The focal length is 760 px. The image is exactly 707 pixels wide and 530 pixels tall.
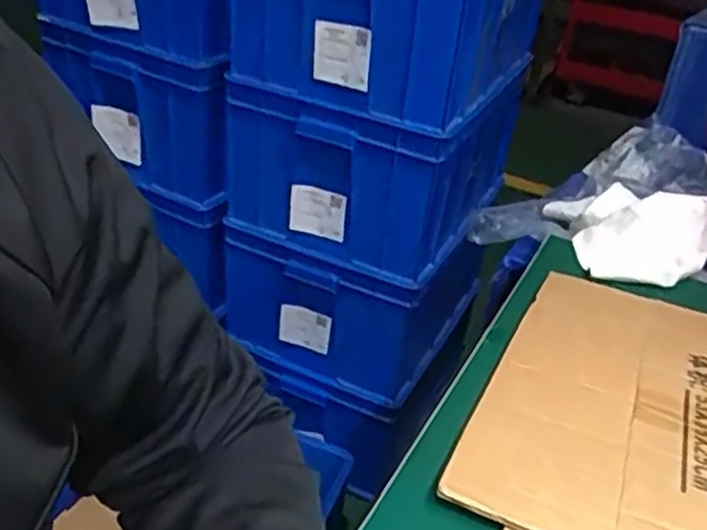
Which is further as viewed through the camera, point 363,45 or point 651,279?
point 363,45

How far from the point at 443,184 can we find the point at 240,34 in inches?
16.49

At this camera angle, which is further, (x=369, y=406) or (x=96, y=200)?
(x=369, y=406)

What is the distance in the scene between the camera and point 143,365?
0.314 m

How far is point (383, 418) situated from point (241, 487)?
45.94 inches

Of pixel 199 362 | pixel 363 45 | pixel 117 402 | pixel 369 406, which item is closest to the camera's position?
pixel 117 402

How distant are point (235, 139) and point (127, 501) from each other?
1048 millimetres

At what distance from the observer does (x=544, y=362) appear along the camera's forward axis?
73.1 cm

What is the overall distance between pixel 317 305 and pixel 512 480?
2.793 ft

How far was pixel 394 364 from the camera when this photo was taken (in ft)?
5.079

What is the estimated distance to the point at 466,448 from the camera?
624 millimetres

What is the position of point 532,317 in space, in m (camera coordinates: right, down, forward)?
(0.186, 0.055, 0.790)

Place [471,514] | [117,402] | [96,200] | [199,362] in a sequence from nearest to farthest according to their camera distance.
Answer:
[96,200] → [117,402] → [199,362] → [471,514]

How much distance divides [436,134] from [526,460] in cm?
66.4

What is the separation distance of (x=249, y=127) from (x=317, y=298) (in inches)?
13.22

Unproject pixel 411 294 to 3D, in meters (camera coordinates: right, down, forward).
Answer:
(0.101, 0.051, 1.328)

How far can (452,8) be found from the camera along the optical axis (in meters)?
1.072

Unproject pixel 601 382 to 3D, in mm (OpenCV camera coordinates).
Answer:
(235, 111, 719)

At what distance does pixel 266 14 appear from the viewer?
122.0 centimetres

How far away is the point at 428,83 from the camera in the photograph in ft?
3.766

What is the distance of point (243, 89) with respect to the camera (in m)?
1.302

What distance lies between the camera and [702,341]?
0.771m

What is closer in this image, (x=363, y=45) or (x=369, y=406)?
(x=363, y=45)
